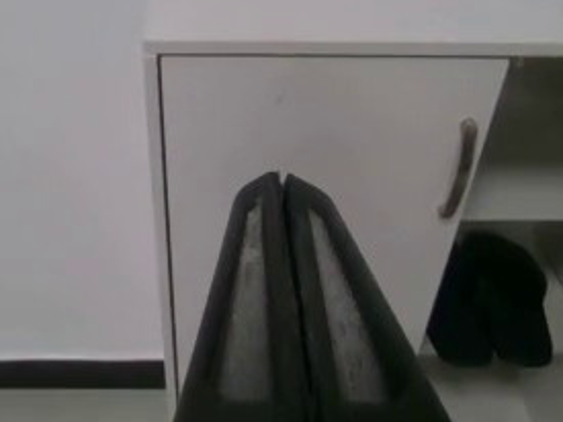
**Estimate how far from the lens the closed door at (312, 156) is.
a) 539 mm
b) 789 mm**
a) 539 mm

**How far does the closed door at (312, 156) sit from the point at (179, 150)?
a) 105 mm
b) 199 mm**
a) 105 mm

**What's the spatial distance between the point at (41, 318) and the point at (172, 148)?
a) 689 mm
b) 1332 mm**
a) 689 mm

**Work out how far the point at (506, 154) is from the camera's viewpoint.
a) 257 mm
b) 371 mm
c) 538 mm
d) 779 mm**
d) 779 mm

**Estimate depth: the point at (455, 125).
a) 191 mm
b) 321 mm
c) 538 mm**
c) 538 mm

